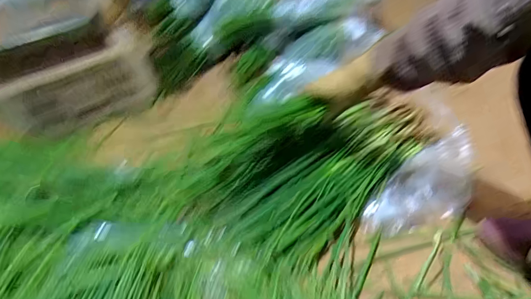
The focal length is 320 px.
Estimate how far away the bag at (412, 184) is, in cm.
62.7
